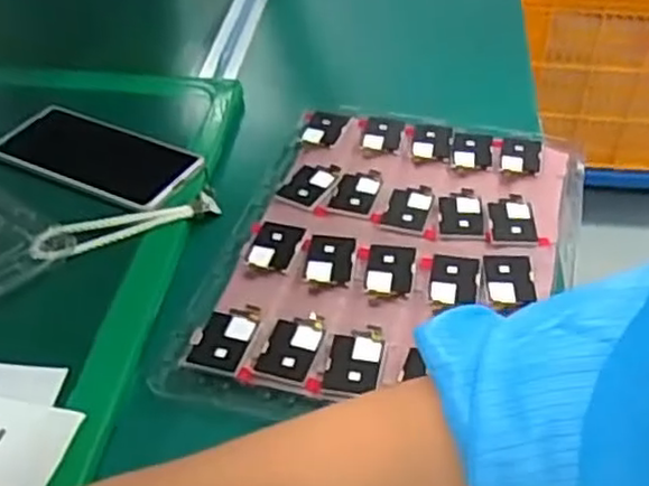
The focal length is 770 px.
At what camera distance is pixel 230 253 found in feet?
1.891

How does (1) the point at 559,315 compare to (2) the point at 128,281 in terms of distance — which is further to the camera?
(2) the point at 128,281

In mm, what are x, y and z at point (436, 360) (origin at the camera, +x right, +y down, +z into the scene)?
(47, 49, 316)

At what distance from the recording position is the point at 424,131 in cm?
68.3

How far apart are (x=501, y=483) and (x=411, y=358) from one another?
0.693 ft

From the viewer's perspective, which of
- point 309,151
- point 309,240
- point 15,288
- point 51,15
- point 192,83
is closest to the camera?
point 15,288

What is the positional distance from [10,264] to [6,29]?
71.2 centimetres

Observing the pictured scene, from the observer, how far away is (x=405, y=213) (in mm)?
594

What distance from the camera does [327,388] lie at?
47.6 centimetres

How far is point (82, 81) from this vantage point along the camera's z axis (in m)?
0.711

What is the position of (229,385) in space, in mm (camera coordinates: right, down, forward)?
(-60, 90, 490)

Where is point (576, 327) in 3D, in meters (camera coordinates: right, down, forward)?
(0.096, 0.032, 0.289)

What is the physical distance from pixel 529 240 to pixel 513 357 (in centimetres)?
29.5

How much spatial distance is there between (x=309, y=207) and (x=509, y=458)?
0.347 m

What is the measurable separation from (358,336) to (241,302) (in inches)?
3.28

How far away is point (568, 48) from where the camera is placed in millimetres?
1412

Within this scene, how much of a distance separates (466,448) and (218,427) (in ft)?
0.682

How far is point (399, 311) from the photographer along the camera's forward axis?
20.87 inches

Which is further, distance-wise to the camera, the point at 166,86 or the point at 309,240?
the point at 166,86

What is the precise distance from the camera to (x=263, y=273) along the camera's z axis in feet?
1.809

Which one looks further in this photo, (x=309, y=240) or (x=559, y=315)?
(x=309, y=240)

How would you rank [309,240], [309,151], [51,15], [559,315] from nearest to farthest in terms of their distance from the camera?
1. [559,315]
2. [309,240]
3. [309,151]
4. [51,15]

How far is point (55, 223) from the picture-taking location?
0.563m
